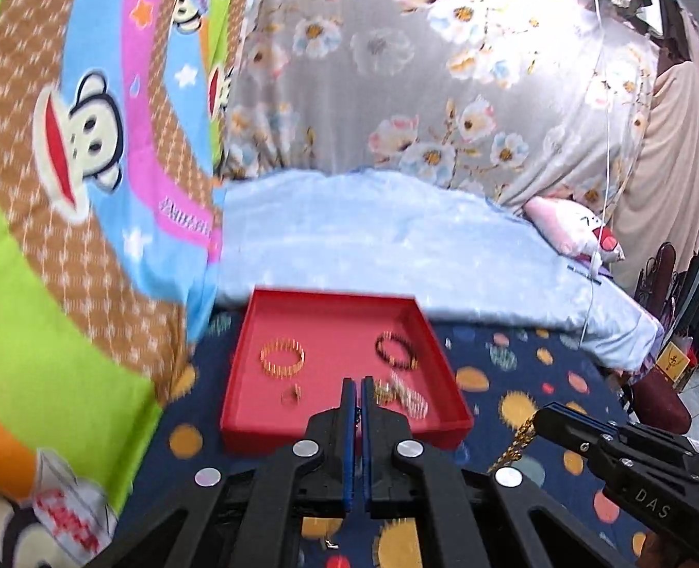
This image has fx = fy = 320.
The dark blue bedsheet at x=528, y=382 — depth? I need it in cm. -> Close to 40.5 centimetres.
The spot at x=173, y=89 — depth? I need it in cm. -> Close to 54.0 centimetres.
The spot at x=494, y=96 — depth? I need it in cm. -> Close to 95.4 centimetres.
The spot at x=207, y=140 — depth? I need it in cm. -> Close to 66.6 centimetres.
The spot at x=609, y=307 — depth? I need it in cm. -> Close to 64.5 centimetres.
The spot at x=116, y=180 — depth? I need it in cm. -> Close to 35.7 centimetres.
